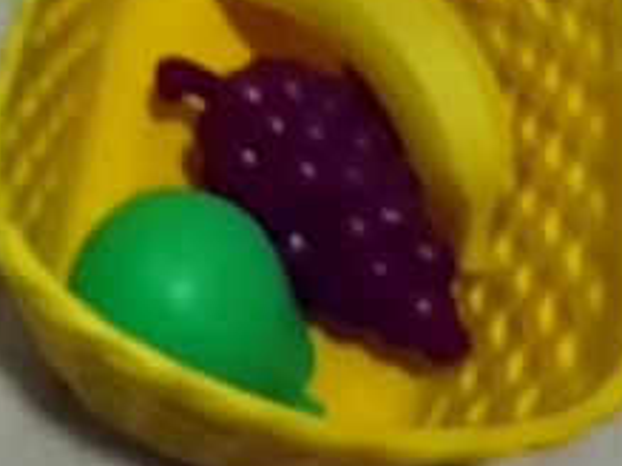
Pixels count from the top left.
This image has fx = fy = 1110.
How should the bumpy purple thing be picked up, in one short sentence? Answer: Grip it gently across its middle and lift it straight up.
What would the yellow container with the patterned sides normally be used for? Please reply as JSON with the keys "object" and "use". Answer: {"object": "basket", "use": "holding and carrying small items"}
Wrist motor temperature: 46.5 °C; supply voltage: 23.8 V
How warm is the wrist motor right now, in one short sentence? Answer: The wrist motor is at 46.5 °C.
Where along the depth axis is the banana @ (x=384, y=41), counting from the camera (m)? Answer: about 0.328 m
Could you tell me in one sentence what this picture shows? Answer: A yellow basket holds what look like plastic toy fruits: a green pear, a bunch of purple grapes and a yellow banana.
